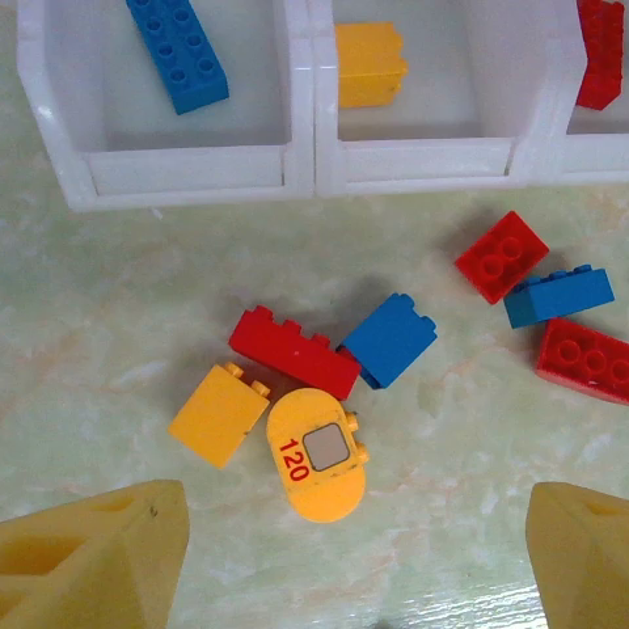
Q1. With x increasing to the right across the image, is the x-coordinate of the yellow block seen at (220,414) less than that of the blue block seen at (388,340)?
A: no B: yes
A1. B

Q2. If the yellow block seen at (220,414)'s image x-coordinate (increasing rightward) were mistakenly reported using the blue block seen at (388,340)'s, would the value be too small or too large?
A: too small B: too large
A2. B

